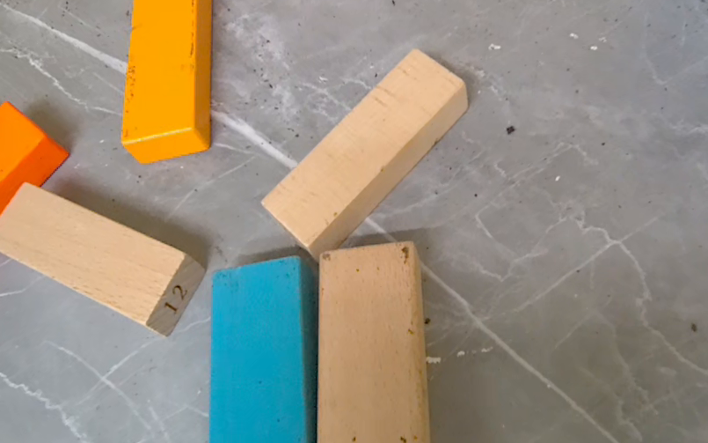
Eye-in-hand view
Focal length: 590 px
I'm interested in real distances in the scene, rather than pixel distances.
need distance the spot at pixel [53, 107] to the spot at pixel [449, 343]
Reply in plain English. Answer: In the real scene, the spot at pixel [53, 107] and the spot at pixel [449, 343] are separated by 20.0 cm, point to point.
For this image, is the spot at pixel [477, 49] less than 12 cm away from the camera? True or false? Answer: False.
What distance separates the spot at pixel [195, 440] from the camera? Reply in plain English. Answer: The spot at pixel [195, 440] lies at roughly 18.9 cm from the camera.
